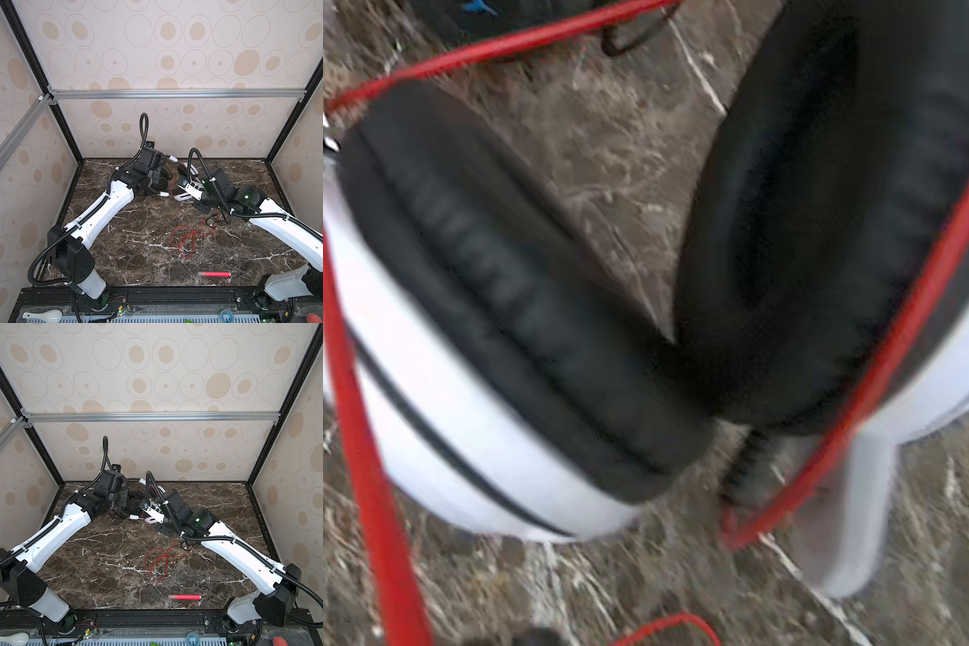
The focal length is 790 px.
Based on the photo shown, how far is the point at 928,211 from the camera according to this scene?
0.139 m

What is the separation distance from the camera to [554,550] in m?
0.403

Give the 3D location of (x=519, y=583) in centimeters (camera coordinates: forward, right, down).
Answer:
(39.0, -6.4, 11.4)

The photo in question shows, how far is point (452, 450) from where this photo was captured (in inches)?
5.55

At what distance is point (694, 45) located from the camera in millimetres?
495

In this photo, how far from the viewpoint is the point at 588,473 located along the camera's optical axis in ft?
0.486

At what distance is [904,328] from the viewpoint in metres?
0.140

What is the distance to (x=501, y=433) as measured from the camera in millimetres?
140

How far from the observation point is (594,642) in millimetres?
412

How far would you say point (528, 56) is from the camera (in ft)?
1.380
